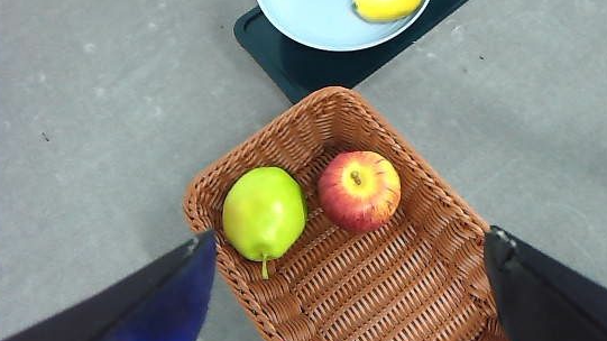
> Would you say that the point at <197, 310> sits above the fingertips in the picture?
no
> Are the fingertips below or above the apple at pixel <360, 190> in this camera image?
below
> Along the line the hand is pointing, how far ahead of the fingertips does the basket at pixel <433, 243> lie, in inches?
11.7 in
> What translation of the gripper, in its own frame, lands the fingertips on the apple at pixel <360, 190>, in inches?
right: 0.3 in, then down: 4.7 in, then forward: 11.0 in
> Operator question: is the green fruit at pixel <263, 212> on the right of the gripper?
no
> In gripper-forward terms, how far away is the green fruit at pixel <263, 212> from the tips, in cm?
27.1 cm
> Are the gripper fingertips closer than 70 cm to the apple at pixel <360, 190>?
yes
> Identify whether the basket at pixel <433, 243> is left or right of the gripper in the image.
right
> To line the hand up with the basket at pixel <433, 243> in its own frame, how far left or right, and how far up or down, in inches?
right: 3.0 in, then down: 7.2 in
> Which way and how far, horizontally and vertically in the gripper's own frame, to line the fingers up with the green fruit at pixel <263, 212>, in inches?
left: 3.0 in, then down: 5.4 in
